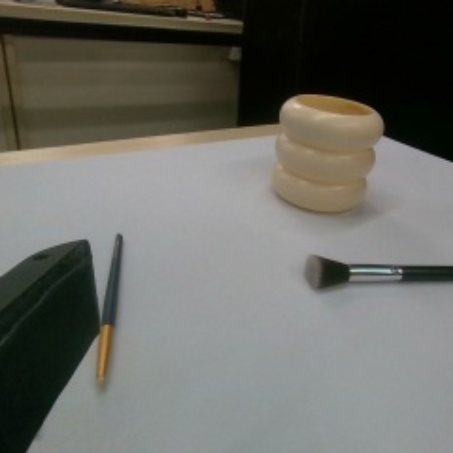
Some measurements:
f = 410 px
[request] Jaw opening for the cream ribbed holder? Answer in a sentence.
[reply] That'd be about 0.095m.
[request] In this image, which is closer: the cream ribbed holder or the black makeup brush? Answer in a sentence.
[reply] The black makeup brush is closer.
